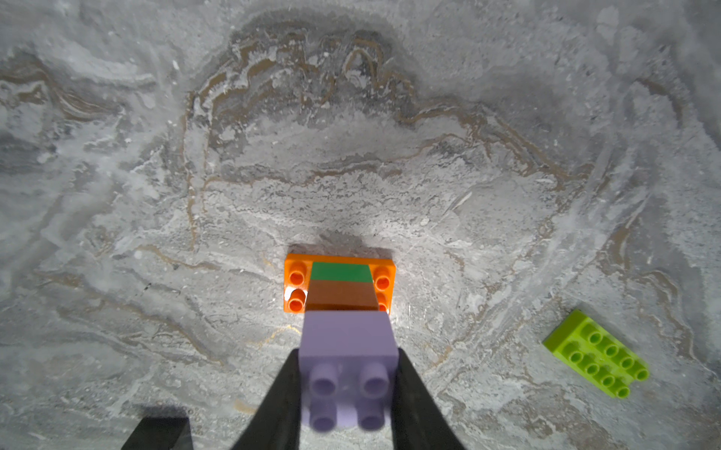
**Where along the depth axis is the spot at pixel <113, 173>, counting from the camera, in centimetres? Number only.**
13.4

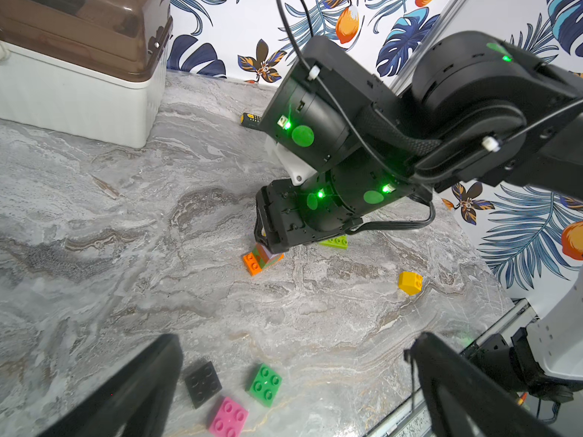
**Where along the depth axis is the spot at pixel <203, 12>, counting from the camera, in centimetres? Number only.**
52.8

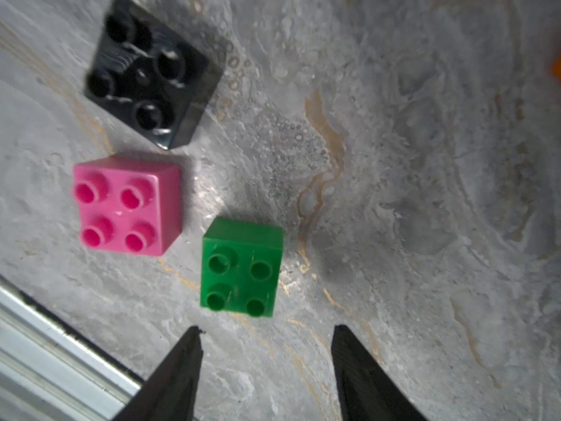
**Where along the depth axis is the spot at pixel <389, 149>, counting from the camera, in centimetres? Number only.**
9.9

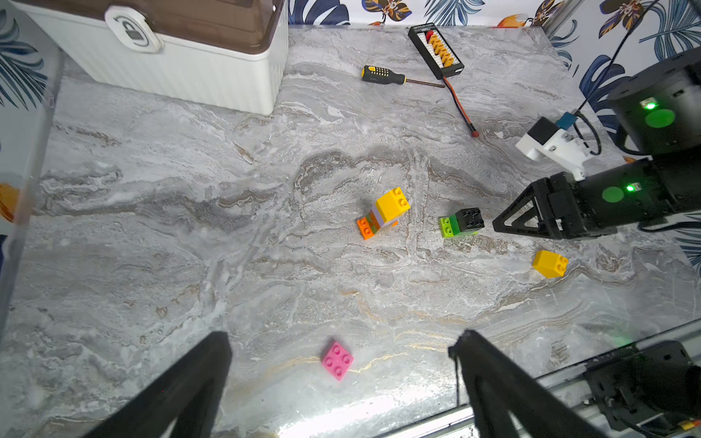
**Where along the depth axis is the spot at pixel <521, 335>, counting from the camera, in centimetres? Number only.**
38.6

